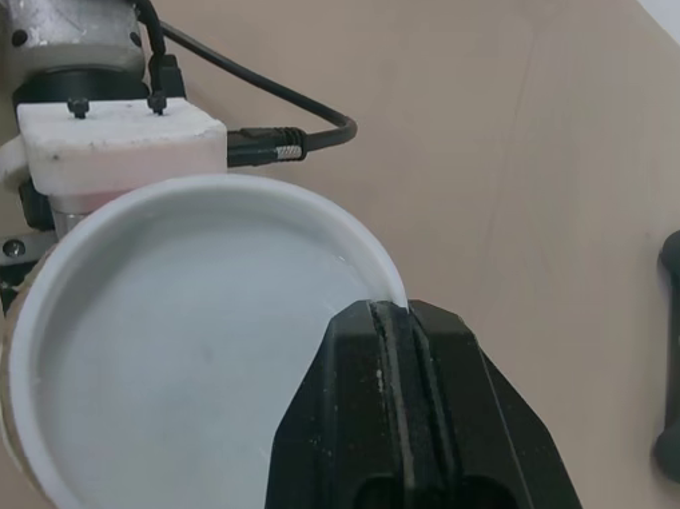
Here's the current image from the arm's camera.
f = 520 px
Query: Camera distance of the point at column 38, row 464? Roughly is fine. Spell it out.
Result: three inches
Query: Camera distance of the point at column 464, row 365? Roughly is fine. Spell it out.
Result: three inches
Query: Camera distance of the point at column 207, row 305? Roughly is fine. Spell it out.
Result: four inches
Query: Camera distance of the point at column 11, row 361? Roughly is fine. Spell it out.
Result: three inches
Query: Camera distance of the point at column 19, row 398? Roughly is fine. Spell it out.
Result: three inches
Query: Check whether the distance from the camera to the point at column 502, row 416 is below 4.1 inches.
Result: yes
